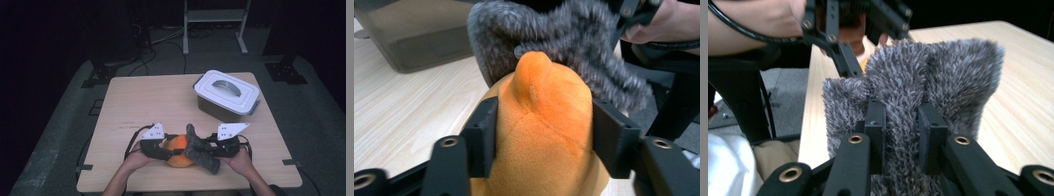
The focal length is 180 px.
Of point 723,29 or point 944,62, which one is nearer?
point 944,62

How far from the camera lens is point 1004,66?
0.375 metres

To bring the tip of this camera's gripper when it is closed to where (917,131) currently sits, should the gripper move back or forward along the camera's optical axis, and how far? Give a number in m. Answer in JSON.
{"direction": "back", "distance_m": 0.025}

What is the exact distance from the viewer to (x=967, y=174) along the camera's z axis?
0.053m

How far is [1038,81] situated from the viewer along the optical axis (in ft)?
1.087

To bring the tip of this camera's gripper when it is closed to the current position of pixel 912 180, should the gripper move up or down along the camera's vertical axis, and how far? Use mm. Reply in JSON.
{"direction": "down", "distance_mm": 33}

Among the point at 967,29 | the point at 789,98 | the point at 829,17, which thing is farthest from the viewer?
the point at 789,98

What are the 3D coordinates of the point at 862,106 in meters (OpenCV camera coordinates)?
(-0.010, 0.004, 0.095)

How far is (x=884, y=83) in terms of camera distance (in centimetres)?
8.8

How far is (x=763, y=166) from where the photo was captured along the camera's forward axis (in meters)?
0.296

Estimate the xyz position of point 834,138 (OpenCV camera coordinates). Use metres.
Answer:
(-0.025, 0.022, 0.097)

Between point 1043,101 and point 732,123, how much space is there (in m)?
1.513

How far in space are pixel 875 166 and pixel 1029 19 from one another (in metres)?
1.700

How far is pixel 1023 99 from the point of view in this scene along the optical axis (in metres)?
0.298

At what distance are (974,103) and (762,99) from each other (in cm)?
48.1

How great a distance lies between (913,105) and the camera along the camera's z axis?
8.8cm

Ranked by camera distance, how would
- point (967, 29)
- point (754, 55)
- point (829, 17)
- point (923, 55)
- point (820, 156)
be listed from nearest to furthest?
point (923, 55) < point (829, 17) < point (820, 156) < point (754, 55) < point (967, 29)

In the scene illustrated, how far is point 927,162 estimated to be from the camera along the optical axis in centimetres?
7.8

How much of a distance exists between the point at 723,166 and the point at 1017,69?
1.817 ft

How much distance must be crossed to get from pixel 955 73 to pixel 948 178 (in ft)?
0.168

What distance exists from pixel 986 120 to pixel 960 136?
0.759ft

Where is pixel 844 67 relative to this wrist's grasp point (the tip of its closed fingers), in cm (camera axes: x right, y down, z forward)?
(-3.9, -3.4, 3.3)

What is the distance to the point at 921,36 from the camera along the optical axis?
499mm

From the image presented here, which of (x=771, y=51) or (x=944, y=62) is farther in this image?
(x=771, y=51)

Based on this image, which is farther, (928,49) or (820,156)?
(820,156)

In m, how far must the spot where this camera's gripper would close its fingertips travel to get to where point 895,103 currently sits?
0.025

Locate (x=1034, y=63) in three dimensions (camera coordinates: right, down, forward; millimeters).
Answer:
(335, -77, 382)
